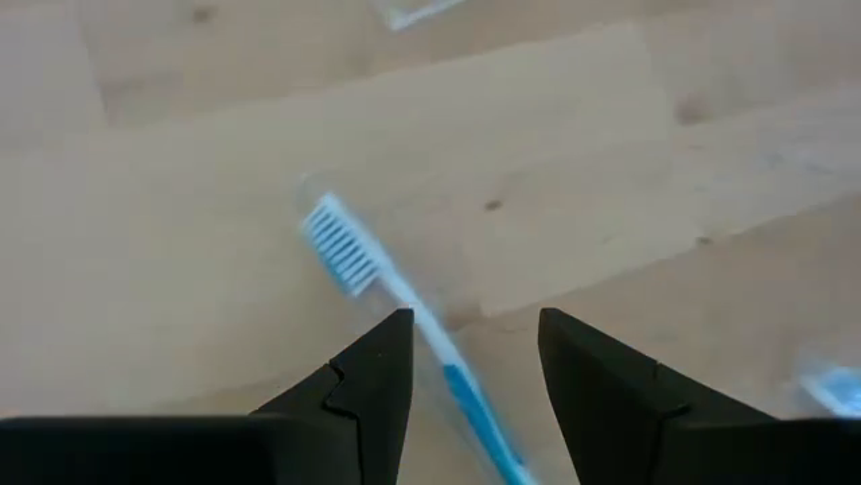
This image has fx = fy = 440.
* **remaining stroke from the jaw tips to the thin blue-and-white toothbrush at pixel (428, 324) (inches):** 1
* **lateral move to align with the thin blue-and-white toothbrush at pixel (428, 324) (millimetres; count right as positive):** -12
